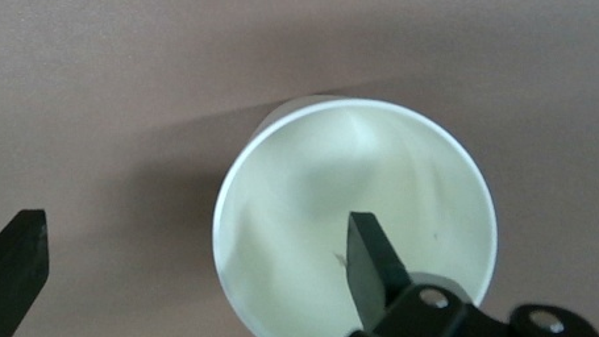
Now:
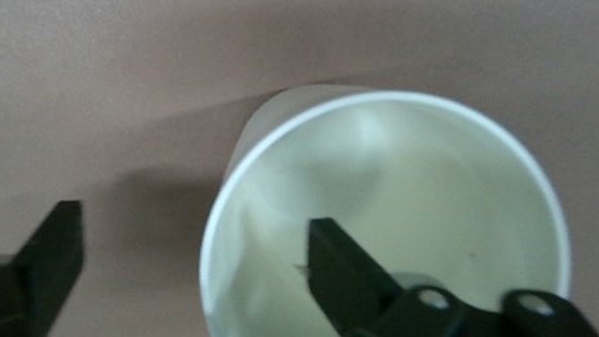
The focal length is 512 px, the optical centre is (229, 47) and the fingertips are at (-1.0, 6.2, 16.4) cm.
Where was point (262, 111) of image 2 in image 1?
[271, 116]
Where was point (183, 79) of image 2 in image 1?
[205, 89]
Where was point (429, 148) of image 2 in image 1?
[403, 152]
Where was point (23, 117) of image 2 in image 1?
[70, 121]
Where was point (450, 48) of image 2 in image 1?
[432, 64]
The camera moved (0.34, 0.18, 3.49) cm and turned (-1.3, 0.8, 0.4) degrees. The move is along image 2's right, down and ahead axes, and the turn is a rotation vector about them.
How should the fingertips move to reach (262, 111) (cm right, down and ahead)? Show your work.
Same point in image 1: (271, 116)
Lens distortion: small
Corrected for the turn = (271, 116) rotated by (1.3, -0.8, -0.4) degrees = (264, 104)
Parallax in y = 104 - 111 = -7 px, too small to triangulate
Depth ≈ 17.3 cm
Right of the camera = (x - centre x) · depth / focal length = (262 - 229) · 17.3 / 512 = 1.1 cm
Down from the camera = (y - centre y) · depth / focal length = (111 - 47) · 17.3 / 512 = 2.2 cm
From the fingertips = (right, down, depth) - fingertips = (1.1, 2.2, 17.3) - (-1.0, 6.2, 16.4) = (2.1, -4.0, 0.9) cm
Between the fingers? no
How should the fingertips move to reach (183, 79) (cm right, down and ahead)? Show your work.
Same point in image 1: (205, 89)
Lens distortion: small
Corrected for the turn = (205, 89) rotated by (1.3, -0.8, -0.4) degrees = (198, 78)
Parallax in x = 198 - 183 = 15 px
Pixels from centre = 198 - 229 = -31 px
Depth = (focal length · move right - pixels from centre · move ahead) / parallax = (512 · 0.34 - (-31) · 3.49) / 15 = (174.08 - (-108.19)) / 15 = 282.27 / 15 = 18.8 cm
Right of the camera = (x - centre x) · depth / focal length = (183 - 229) · 18.8 / 512 = -1.7 cm
Down from the camera = (y - centre y) · depth / focal length = (79 - 47) · 18.8 / 512 = 1.2 cm
From the fingertips = (right, down, depth) - fingertips = (-1.7, 1.2, 18.8) - (-1.0, 6.2, 16.4) = (-0.7, -5.0, 2.4) cm
Between the fingers? no
